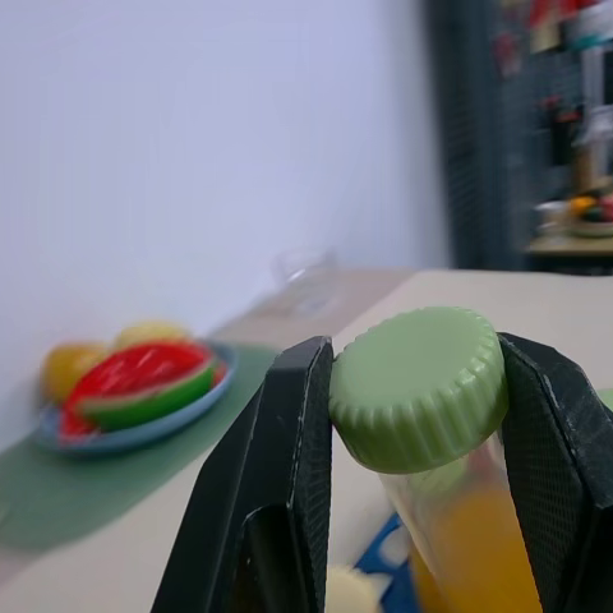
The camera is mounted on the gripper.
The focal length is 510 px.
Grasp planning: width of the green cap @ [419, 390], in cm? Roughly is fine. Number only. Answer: 3
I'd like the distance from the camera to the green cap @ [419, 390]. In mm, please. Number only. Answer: 78
